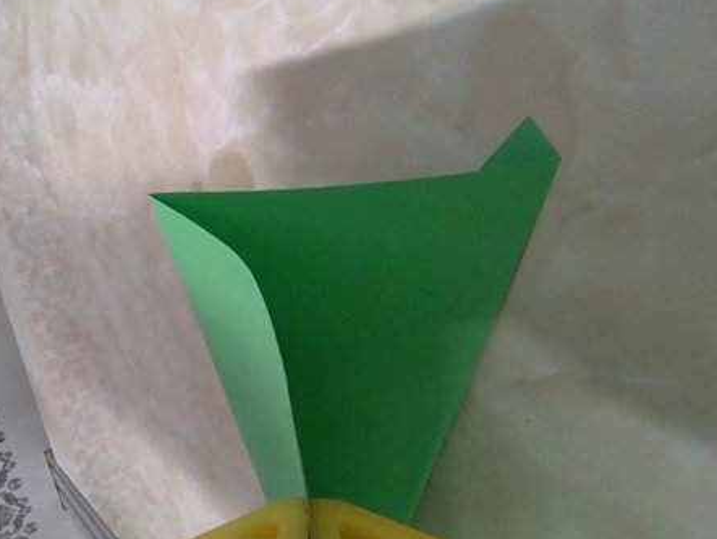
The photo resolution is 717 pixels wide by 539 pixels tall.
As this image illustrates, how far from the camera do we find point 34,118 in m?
0.326

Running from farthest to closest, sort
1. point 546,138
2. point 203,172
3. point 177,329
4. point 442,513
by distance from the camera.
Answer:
point 177,329 > point 203,172 > point 442,513 > point 546,138

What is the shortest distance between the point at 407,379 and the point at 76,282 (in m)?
0.299

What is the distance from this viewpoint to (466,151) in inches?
4.55

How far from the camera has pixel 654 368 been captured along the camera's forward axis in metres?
0.100

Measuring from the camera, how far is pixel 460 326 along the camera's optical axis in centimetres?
11.3

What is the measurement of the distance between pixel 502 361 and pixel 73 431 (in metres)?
0.490

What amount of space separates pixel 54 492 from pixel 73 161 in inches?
22.28

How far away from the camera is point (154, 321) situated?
27.1cm

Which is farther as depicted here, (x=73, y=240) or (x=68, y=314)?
(x=68, y=314)

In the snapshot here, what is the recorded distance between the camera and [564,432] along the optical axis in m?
0.117

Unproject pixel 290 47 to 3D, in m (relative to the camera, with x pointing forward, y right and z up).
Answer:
(0.145, -0.016, 0.050)

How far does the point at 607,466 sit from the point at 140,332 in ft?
0.760

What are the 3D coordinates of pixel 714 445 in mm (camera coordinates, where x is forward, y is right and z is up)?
(97, 52, -26)

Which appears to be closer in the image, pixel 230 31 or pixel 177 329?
pixel 230 31

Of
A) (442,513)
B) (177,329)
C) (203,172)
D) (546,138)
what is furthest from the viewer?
(177,329)

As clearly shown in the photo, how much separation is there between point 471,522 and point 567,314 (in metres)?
0.061

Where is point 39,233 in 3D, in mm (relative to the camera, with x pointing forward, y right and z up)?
(395, -206, 23)

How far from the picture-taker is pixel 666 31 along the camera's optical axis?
0.086 m

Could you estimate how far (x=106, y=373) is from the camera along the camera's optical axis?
36.6 centimetres

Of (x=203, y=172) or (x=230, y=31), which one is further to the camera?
(x=203, y=172)

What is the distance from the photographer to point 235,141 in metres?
0.175

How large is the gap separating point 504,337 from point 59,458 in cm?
64.9
